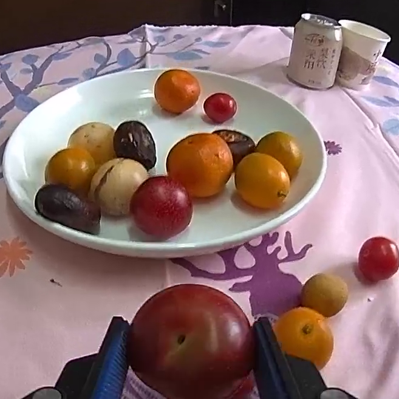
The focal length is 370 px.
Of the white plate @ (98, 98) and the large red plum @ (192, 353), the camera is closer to the large red plum.
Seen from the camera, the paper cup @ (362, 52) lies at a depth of sixteen inches.
